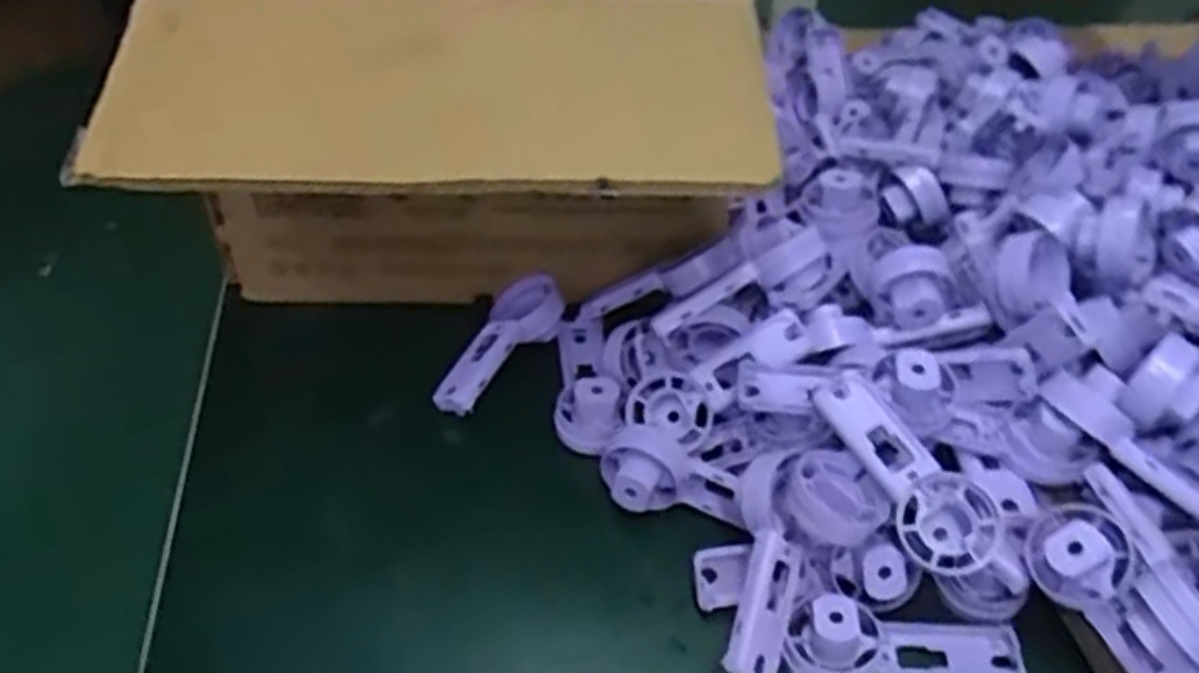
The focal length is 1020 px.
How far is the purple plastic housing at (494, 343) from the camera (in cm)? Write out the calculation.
Endpoints: (432, 401), (558, 287)
Physical size ≈ 8.9 cm
Apparent size = √((558 - 432)² + (401 - 287)²) = 170 px
Distance from the camera = focal length · physical size / apparent size = 1020 · 8.9 / 170 = 53.4 cm
